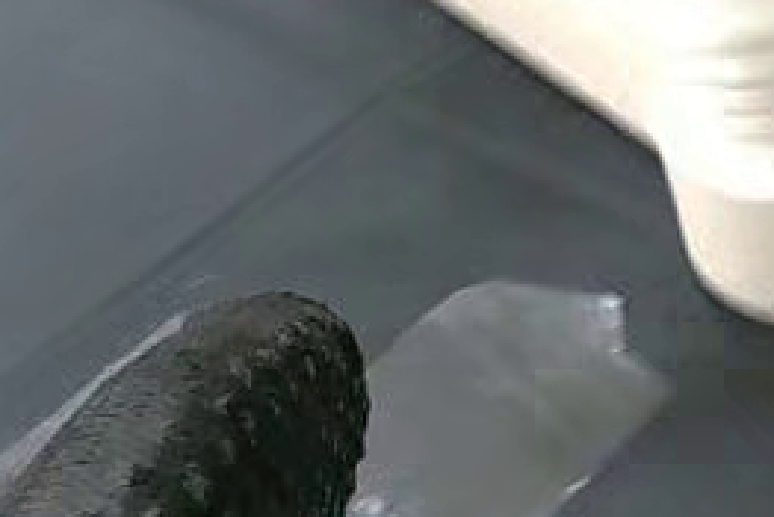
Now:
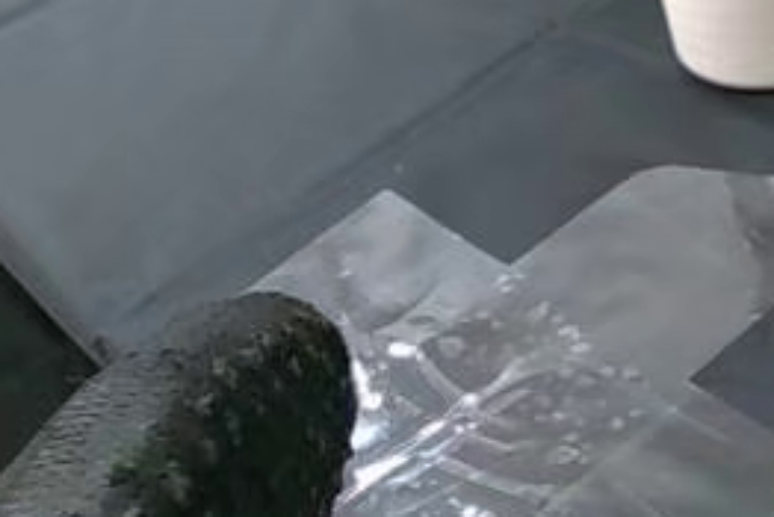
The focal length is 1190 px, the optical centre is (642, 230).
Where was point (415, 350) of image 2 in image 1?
hidden
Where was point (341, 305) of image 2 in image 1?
hidden
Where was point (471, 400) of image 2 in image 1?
out of view
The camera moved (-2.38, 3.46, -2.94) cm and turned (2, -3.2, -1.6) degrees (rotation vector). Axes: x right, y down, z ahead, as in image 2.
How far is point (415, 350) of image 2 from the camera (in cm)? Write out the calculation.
Same point in image 1: hidden, so can't triangulate
Depth ≈ 24.8 cm
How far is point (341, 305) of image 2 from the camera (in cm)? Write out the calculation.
Same point in image 1: hidden, so can't triangulate
Depth ≈ 26.1 cm
